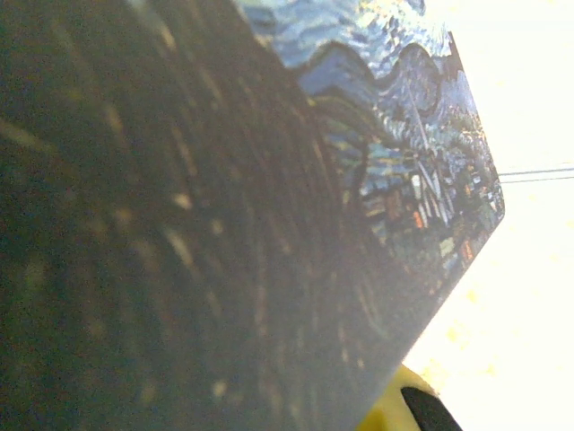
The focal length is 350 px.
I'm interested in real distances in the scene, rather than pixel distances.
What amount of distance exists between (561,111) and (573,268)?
32.4cm

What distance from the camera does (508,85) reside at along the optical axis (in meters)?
0.586

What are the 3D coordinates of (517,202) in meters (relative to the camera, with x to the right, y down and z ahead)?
(0.535, -0.032, 0.798)

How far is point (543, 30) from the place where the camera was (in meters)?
0.494

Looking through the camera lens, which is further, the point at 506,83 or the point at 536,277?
the point at 536,277

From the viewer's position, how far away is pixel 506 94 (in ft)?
1.985

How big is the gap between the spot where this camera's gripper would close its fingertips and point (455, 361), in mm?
716

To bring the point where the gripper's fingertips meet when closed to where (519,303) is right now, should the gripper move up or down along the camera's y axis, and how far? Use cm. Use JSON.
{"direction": "down", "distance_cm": 14.1}

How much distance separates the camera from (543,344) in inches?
26.57

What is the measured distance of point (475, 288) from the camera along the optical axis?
731 millimetres

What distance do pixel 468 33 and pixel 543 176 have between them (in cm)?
48.5

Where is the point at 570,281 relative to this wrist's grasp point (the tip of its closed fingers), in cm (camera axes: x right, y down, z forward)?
(59.0, 9.9, 62.3)

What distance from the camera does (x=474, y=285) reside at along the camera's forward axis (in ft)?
2.409

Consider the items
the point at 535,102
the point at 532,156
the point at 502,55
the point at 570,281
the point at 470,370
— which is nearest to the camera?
the point at 502,55

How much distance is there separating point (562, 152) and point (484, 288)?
347mm

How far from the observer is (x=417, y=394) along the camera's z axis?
6.1 cm

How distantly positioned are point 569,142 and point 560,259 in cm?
24.4

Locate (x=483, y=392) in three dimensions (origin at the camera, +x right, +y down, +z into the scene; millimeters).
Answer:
(376, 329, 652)

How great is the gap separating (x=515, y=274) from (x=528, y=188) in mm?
217

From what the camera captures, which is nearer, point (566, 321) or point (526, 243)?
point (566, 321)

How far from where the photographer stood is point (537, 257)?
2.441 ft

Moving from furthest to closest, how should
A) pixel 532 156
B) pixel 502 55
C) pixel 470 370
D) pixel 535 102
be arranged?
pixel 532 156, pixel 470 370, pixel 535 102, pixel 502 55

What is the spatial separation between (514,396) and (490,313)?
5.87 inches

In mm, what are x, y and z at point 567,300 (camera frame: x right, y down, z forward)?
(573, 169, 703)

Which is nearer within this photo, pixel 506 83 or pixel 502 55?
pixel 502 55

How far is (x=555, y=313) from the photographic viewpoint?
2.281 ft
